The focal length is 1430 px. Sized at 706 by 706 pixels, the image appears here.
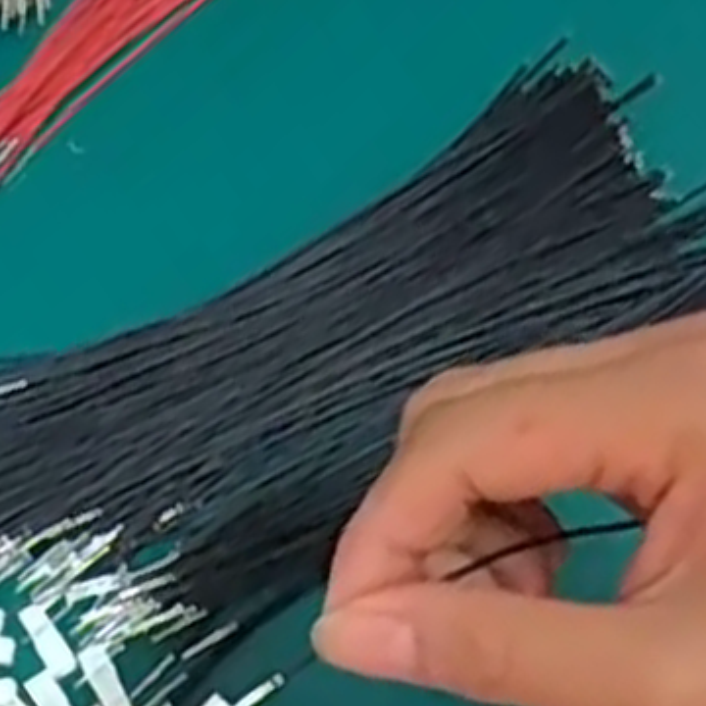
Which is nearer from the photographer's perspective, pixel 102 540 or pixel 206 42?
pixel 102 540

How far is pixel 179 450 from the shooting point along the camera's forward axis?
36.4cm

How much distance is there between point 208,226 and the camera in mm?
414

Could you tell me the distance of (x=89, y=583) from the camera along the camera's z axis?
34.7 cm

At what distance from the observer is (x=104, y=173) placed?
41.6 cm

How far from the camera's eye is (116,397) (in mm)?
366

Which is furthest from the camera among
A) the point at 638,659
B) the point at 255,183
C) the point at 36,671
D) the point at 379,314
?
the point at 255,183

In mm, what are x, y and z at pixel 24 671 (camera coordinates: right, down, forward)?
(-79, 77, 337)

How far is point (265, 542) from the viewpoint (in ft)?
1.172

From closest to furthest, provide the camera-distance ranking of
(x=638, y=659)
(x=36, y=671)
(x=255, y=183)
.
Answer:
(x=638, y=659) < (x=36, y=671) < (x=255, y=183)

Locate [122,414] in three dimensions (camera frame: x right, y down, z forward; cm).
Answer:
(-5.9, 1.6, 36.4)

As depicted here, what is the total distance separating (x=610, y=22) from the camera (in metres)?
0.446

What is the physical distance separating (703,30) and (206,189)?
155 millimetres

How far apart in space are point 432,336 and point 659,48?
0.400ft

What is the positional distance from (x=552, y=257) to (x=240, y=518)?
11.3 cm

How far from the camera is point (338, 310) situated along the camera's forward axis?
38.3 cm

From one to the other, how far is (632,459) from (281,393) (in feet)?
0.503

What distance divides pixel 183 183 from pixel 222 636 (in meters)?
0.141

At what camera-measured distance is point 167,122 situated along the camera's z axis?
42.6cm

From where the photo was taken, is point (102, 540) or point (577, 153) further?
point (577, 153)

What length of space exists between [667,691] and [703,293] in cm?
18.9

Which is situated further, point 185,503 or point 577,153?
point 577,153

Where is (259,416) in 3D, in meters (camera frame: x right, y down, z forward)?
(-0.024, 0.016, 0.370)
